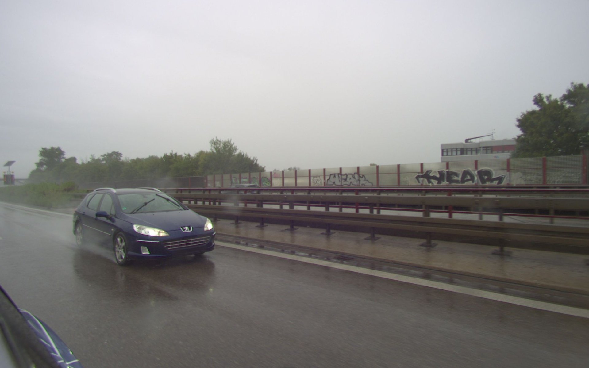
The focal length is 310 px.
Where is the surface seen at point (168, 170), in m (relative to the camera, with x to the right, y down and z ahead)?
(-24.03, -2.46, 60.49)

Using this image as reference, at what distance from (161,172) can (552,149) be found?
59158mm

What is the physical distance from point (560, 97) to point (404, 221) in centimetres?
2566

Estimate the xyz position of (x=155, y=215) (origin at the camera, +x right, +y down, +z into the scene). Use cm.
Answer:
(-350, 82, 798)

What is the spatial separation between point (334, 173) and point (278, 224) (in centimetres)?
2195

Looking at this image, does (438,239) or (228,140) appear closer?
(438,239)

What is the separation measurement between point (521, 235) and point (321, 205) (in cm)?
513

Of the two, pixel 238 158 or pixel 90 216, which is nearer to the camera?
pixel 90 216

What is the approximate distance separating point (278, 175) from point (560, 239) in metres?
32.5

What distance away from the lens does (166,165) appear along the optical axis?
61946mm

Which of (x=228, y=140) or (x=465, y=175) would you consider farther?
(x=228, y=140)

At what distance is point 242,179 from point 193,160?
18.2 metres

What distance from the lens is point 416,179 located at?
1020 inches

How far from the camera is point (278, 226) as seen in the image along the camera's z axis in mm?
9985

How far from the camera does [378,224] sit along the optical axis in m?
6.90

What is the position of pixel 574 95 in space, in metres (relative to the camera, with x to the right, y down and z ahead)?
(19.99, -5.97, 21.48)

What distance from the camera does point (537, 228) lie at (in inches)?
205

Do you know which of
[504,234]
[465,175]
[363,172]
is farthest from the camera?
[363,172]

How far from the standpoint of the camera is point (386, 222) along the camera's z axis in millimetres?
6914

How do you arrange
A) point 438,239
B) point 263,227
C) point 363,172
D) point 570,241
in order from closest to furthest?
point 570,241 < point 438,239 < point 263,227 < point 363,172

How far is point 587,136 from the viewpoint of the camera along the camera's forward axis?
20.0m

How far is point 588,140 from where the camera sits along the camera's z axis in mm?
20002

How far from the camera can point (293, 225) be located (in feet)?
32.2
